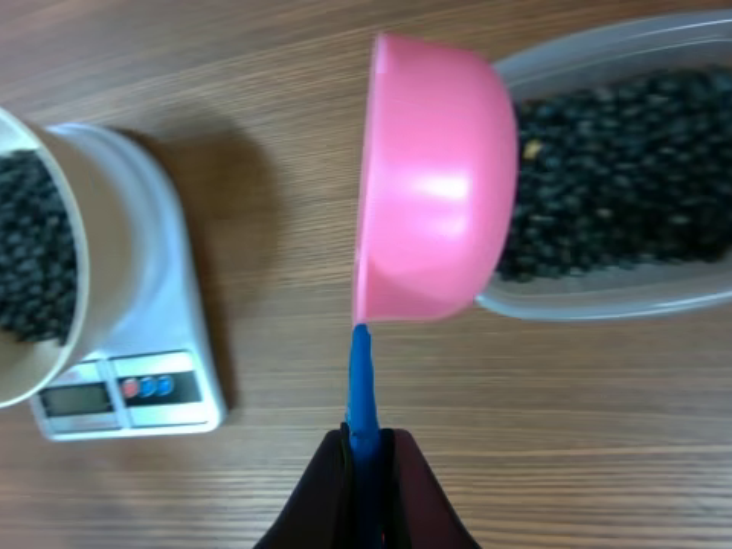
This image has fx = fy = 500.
1. Of the point at <653, 292> and the point at <349, 452>, which sits deeper in the scene?
point at <653, 292>
2. The point at <561, 465> or the point at <682, 202>, farther from camera?
point at <561, 465>
3. What depth would a depth sensor at the camera report for the point at <263, 246>? Give it in millimetres.
330
4. Distance of the point at <270, 160> from the lens? Give it in millimetres.
321
5. From this vantage point, how far off is the point at <147, 31>? Give it in millimetres.
329
6. Let me check the distance from the point at <561, 465> to the point at <270, 160>. Give it in millimetres.
265
